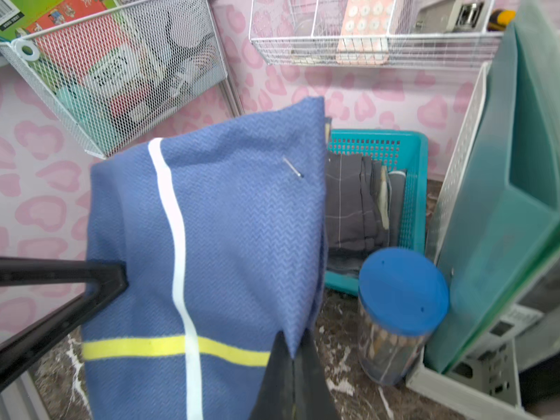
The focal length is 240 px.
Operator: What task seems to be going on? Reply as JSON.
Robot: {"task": "handling a piece of fabric with a gripper"}
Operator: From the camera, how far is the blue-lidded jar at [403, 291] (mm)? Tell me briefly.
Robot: Somewhere near 186 millimetres.
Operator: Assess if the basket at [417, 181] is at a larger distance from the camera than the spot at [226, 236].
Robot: Yes
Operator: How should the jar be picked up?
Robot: Grip its body, not the lid
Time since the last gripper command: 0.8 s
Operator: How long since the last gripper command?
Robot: The last gripper command was 0.8 s ago.
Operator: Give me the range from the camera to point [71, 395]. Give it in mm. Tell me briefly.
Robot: I'd estimate 401 millimetres.
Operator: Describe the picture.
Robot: A gripper is at a blue cloth with white and yellow stripes, in front of baskets, a lidded jar and upright folders, with a pink heart-patterned wall behind.
